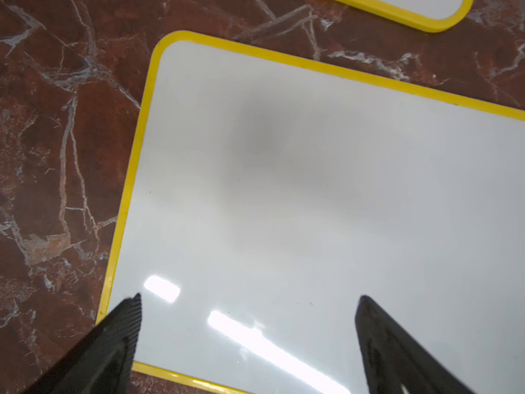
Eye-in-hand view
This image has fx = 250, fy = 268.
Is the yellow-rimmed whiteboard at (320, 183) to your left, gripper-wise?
no

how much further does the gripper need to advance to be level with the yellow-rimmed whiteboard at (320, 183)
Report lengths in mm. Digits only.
80

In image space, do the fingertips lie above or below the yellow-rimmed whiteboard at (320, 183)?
below

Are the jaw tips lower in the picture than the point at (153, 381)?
no

